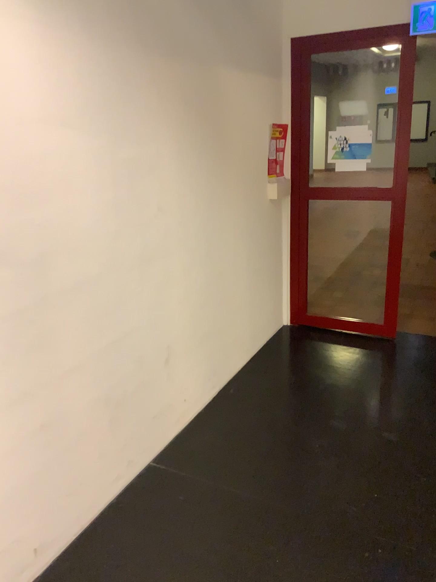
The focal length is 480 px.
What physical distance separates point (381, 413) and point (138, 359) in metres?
1.39

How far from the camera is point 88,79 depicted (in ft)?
5.73

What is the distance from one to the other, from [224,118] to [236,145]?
208 mm

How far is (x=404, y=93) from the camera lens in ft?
10.3

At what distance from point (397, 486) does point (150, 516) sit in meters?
1.08

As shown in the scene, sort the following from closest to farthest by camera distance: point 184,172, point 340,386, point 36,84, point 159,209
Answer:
1. point 36,84
2. point 159,209
3. point 184,172
4. point 340,386

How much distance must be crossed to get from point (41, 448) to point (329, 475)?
4.17ft

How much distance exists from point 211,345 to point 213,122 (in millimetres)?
1257

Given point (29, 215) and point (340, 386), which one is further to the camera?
point (340, 386)

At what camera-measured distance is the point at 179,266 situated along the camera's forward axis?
8.05ft

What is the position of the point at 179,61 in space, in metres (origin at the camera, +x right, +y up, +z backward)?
(-0.18, 1.04, -2.26)

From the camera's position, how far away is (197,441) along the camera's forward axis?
2504 mm

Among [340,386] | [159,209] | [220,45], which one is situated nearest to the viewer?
[159,209]

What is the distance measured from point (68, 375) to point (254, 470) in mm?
1011

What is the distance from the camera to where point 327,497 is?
2074 millimetres

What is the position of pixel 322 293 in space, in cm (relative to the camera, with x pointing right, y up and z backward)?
(100, -8, -457)

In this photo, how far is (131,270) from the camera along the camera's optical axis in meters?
2.11

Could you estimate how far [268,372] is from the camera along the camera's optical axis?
3.17 m

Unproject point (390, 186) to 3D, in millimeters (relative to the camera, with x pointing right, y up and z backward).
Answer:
(1194, 674, -3332)

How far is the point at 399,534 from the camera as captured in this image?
6.17 feet

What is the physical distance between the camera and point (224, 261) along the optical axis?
114 inches

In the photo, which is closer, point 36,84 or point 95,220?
point 36,84

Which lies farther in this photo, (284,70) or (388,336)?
(388,336)
